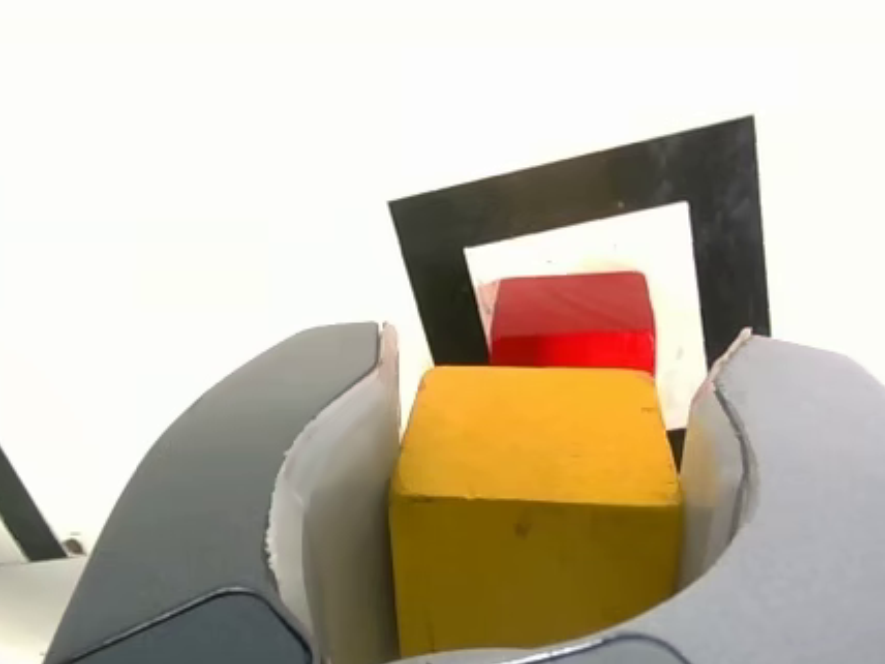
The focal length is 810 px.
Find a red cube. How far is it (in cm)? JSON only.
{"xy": [588, 319], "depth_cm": 20.0}
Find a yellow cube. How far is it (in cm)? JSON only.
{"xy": [536, 532], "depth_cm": 10.5}
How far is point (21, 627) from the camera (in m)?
0.354
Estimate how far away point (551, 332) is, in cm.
19.6
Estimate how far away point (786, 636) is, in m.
0.060
